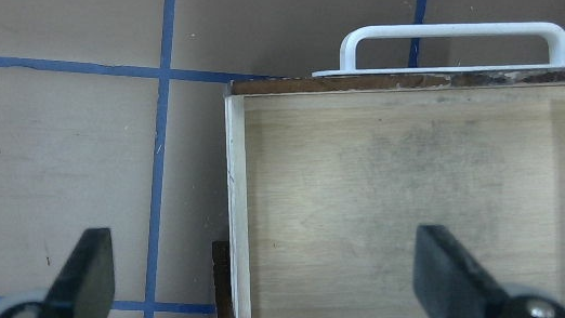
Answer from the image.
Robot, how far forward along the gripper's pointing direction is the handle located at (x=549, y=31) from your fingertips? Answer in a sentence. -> Depth-wise, along the approach, the handle located at (x=549, y=31) lies in front of the fingers by 217 mm.
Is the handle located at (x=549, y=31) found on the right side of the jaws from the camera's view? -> yes
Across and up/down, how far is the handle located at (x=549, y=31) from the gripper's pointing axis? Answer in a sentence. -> Aligning the claw with the handle located at (x=549, y=31) in the gripper's own frame takes 211 mm to the right and 51 mm up.
